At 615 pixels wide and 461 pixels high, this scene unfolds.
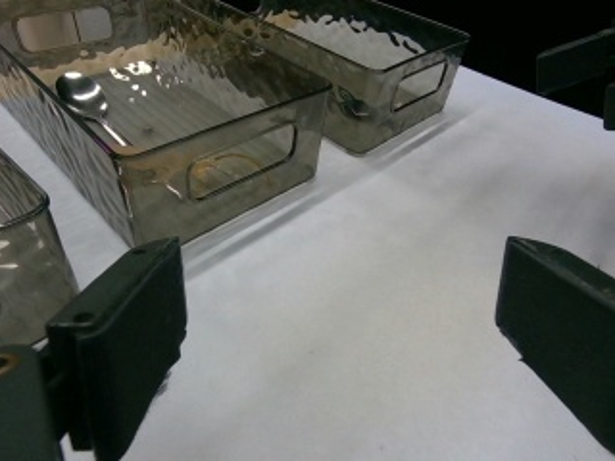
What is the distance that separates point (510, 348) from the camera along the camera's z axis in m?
0.234

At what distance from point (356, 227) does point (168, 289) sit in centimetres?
22.1

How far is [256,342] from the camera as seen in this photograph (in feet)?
0.723

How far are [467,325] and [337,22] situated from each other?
39.0cm

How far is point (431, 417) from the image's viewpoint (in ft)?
0.658

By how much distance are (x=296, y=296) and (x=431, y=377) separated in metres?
0.085

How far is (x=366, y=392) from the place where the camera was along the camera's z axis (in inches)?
8.14

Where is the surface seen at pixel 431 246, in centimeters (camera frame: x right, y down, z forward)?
(8.6, 1.1, 28.8)

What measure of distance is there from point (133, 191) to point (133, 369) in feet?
0.529

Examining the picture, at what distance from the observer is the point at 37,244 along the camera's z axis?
0.175 meters

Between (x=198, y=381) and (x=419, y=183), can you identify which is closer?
(x=198, y=381)

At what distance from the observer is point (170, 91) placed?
405 millimetres

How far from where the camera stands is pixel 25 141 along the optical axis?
32.5 cm

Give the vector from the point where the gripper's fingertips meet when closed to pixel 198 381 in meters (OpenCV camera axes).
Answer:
(-0.063, 0.066, 0.088)

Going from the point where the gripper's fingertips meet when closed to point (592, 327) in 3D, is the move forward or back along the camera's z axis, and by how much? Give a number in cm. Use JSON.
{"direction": "back", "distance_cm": 4.6}

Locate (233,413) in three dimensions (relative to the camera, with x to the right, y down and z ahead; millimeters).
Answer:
(-34, 85, 193)

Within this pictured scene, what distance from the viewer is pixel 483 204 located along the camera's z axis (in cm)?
33.0

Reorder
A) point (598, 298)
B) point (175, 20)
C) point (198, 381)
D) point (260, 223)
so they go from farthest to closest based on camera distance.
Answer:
point (175, 20) → point (260, 223) → point (198, 381) → point (598, 298)

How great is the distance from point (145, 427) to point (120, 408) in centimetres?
13.8

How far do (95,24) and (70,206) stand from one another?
0.217 m

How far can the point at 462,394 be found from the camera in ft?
0.692

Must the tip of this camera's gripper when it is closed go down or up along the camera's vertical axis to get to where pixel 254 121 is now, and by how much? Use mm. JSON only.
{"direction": "up", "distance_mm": 71}

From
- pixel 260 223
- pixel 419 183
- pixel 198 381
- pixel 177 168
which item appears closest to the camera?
pixel 198 381

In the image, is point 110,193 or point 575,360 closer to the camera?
point 575,360

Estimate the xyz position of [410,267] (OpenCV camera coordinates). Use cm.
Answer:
(6.7, 2.4, 27.1)

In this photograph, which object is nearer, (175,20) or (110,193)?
(110,193)

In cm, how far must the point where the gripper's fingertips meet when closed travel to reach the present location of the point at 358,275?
15.1
